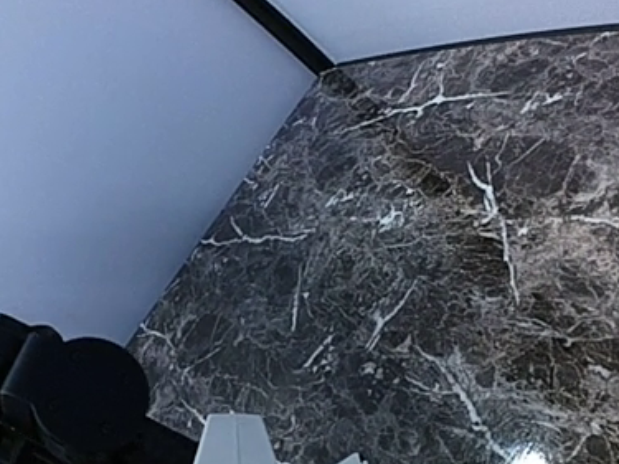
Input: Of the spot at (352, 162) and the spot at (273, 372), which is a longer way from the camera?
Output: spot at (352, 162)
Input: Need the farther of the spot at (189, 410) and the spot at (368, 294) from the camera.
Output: spot at (189, 410)
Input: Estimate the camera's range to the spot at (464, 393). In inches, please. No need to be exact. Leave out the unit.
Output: 14
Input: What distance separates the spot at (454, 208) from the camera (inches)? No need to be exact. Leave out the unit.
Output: 19
